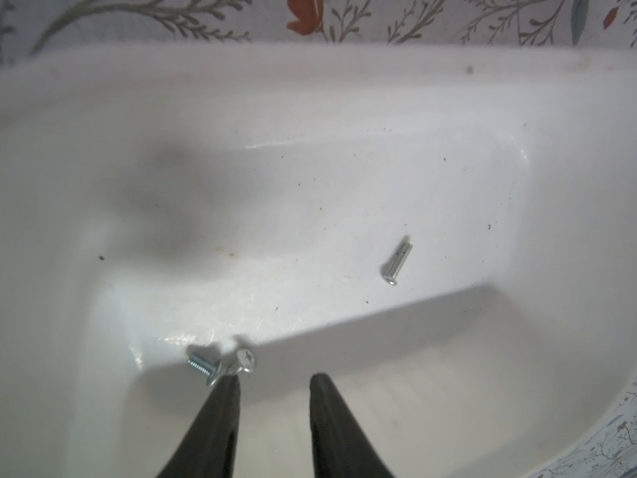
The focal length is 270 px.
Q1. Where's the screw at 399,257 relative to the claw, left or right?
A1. right

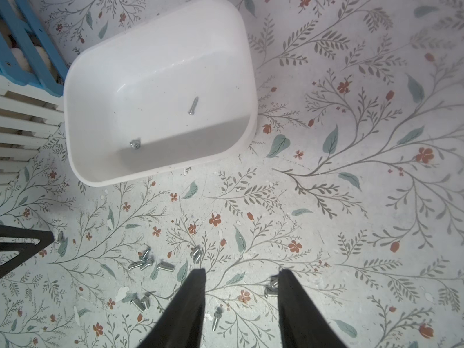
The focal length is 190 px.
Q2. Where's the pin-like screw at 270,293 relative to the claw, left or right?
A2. right

